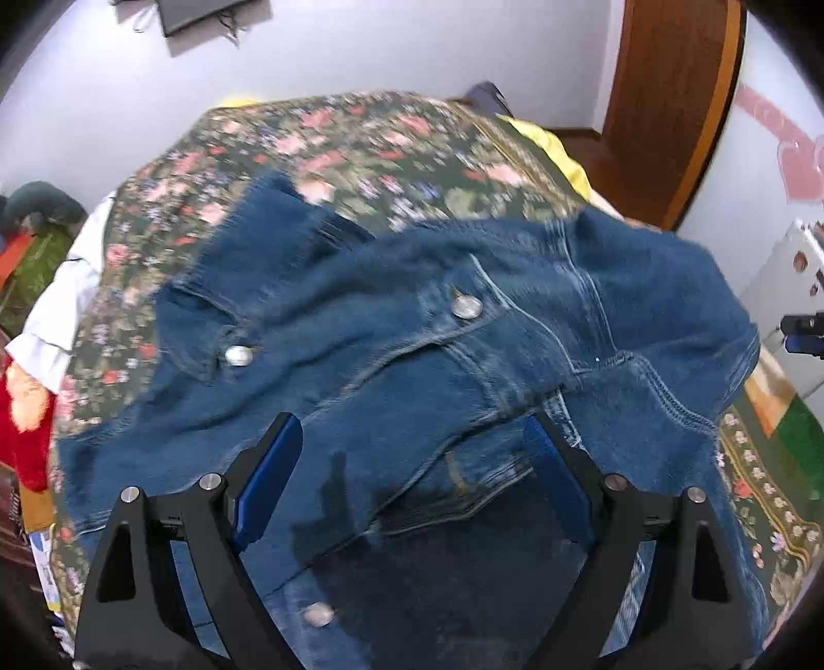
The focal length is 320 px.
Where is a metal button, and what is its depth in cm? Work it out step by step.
Pixel: (467, 308)
Opposite edges: (451, 305), (482, 309)
Size in pixels = √((482 − 451)² + (309 − 305)²) = 31 px
Physical size ≈ 1.9 cm
Distance = focal length × physical size / size in pixels = 320 × 1.9 / 31 = 19.6 cm
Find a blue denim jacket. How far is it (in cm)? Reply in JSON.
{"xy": [616, 329], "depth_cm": 18.4}
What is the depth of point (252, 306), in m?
0.226
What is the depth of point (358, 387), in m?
0.195
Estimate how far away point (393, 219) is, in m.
0.249
